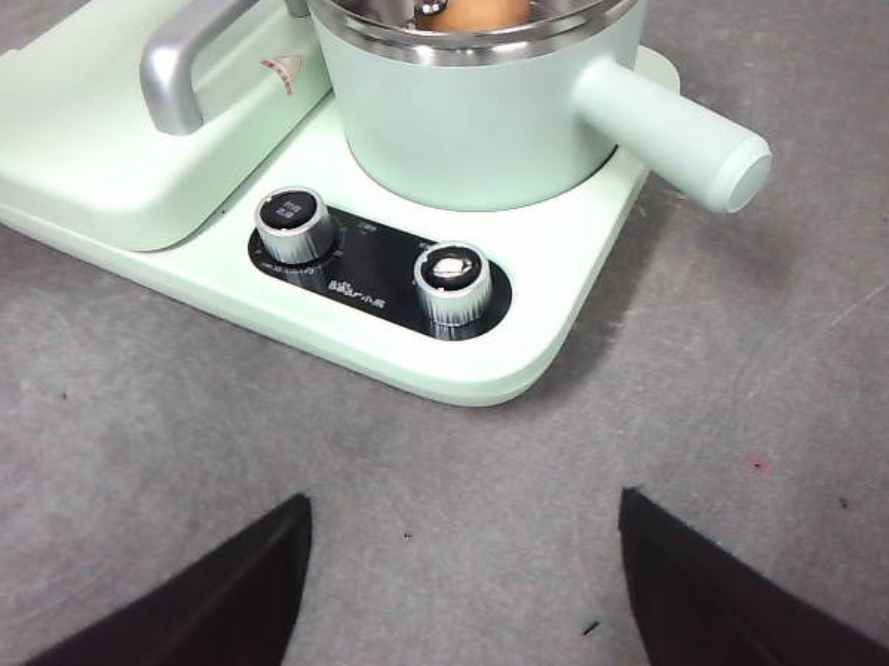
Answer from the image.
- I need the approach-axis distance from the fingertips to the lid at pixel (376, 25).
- 19.2 cm
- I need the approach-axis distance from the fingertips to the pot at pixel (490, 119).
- 20.0 cm
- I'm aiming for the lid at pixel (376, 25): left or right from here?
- left
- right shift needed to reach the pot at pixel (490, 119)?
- yes
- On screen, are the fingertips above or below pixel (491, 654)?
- above
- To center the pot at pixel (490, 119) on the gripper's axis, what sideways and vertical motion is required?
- 1.2 cm right and 6.2 cm up
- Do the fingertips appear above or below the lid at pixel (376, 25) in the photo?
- below
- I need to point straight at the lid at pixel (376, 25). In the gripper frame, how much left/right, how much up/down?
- 3.4 cm left and 9.7 cm up
